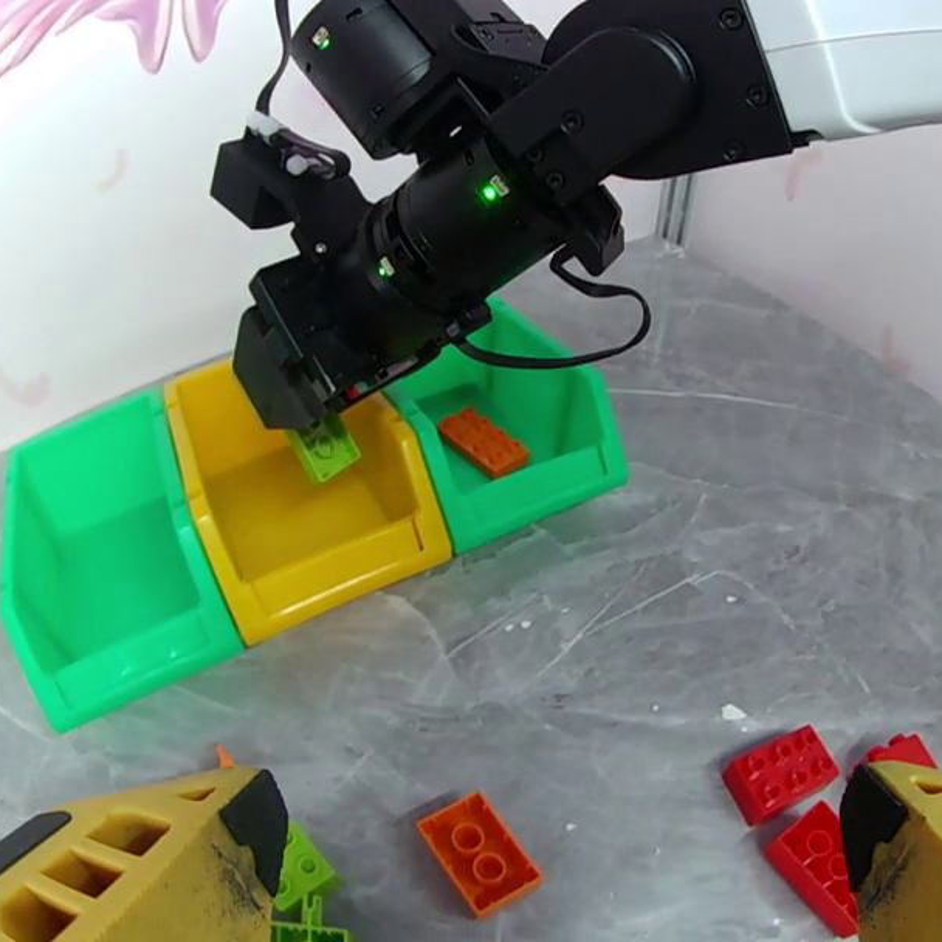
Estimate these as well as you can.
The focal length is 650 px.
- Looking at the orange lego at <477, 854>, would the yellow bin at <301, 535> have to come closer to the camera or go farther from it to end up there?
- Closer
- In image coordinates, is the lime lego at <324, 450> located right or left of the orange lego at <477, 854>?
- Left
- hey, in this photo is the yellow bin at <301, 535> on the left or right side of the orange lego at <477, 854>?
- Left
